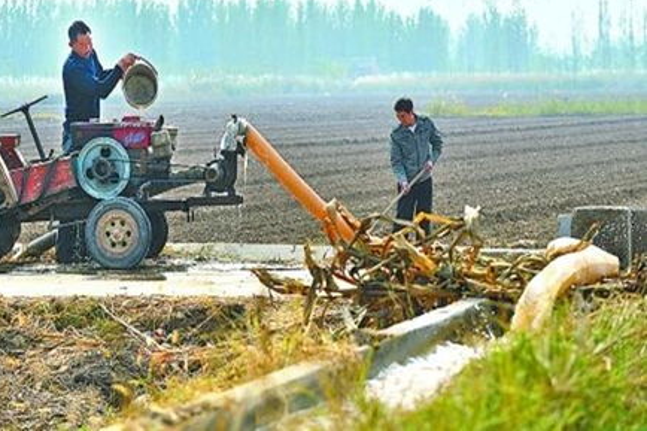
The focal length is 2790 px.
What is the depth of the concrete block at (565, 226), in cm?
1630.8
